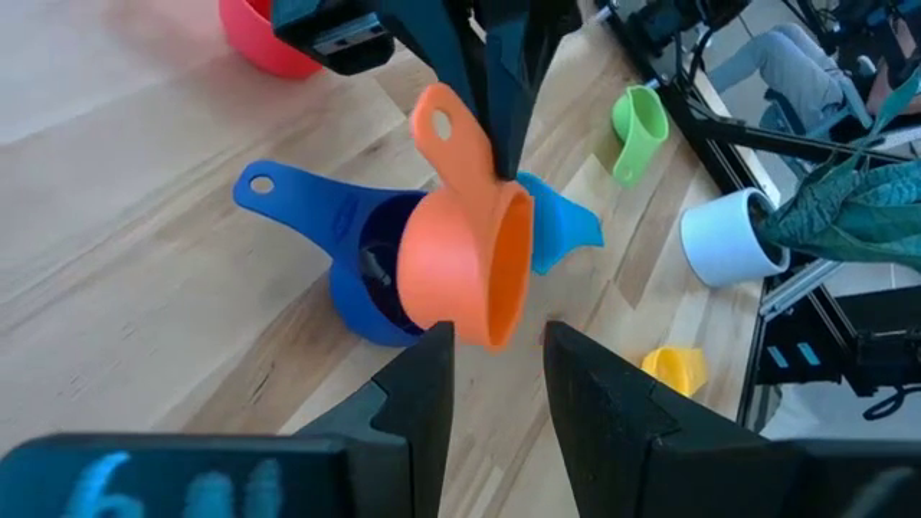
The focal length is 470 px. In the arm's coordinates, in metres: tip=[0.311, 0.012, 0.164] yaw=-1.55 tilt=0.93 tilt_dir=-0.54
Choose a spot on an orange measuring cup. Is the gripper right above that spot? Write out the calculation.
Orange measuring cup: pixel (468, 235)
Spot straight below the gripper: (287, 407)
Error right in the picture ≈ 0.026 m
Error up in the picture ≈ 0.056 m
Picture right, in the arm's axes = (cos(yaw), sin(yaw)) = (cos(-1.55), sin(-1.55)) = (0.021, -1.000)
Picture up, in the arm's axes = (-sin(yaw), cos(yaw)) = (1.000, 0.021)
Move = error right * picture right + error up * picture up = 0.026 * (0.021, -1.000) + 0.056 * (1.000, 0.021) = (0.057, -0.025) m
Goal = tip + move = (0.311, 0.012) + (0.057, -0.025) = (0.368, -0.013) m
Length of the move = sqrt(0.057^2 + (-0.025)^2) = 0.062 m
Lined up (within 0.02 m)? 0.062 >= 0.02, so no
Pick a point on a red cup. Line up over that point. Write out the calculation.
Red cup: pixel (264, 49)
Spot straight below the gripper: (287, 407)
Error right in the picture ≈ -0.051 m
Error up in the picture ≈ 0.191 m
Picture right, in the arm's axes = (cos(yaw), sin(yaw)) = (cos(-1.55), sin(-1.55)) = (0.021, -1.000)
Picture up, in the arm's axes = (-sin(yaw), cos(yaw)) = (1.000, 0.021)
Move = error right * picture right + error up * picture up = -0.051 * (0.021, -1.000) + 0.191 * (1.000, 0.021) = (0.190, 0.055) m
Goal = tip + move = (0.311, 0.012) + (0.190, 0.055) = (0.501, 0.067) m
Length of the move = sqrt(0.190^2 + 0.055^2) = 0.198 m
Already lined up (within 0.02 m)? 0.198 >= 0.02, so no
